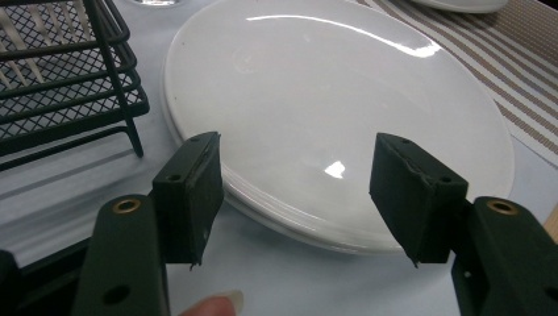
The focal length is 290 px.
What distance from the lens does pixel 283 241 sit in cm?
12.7

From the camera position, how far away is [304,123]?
0.560 ft

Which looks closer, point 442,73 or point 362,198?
point 362,198

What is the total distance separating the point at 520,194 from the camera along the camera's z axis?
17.3 cm

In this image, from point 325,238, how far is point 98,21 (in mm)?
103

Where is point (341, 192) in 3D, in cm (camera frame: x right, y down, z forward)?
(3.3, 1.8, 14.6)

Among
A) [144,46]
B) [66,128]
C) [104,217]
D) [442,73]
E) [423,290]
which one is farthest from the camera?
[442,73]

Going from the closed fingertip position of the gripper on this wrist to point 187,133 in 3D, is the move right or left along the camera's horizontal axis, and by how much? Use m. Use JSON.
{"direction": "left", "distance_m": 0.049}

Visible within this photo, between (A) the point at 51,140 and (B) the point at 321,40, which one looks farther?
(B) the point at 321,40

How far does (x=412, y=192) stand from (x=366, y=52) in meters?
0.171

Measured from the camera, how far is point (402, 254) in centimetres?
13.3

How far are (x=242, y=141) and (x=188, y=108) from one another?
0.105ft

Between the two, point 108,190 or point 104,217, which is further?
point 108,190

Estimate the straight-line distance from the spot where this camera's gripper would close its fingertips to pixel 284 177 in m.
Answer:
0.034

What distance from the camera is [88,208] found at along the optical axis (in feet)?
0.393

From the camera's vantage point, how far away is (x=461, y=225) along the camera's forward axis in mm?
73

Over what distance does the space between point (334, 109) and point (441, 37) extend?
173 mm

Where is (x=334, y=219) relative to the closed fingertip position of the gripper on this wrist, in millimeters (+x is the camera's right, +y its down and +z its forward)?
(17, 23, 24)

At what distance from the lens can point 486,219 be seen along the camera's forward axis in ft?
0.214

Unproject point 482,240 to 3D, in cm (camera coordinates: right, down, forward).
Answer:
(4.5, 1.8, 6.3)

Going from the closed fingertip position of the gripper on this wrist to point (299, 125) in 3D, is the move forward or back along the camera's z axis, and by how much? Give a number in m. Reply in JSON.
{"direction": "forward", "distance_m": 0.056}

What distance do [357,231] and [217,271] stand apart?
0.058 metres

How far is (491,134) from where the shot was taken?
170 mm

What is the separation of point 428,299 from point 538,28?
14.99 inches

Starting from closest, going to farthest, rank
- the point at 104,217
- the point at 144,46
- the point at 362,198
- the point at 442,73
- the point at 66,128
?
the point at 104,217
the point at 66,128
the point at 362,198
the point at 144,46
the point at 442,73

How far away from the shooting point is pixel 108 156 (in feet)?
0.445

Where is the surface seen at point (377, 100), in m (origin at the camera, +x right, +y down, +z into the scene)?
(0.068, -0.039, 0.195)
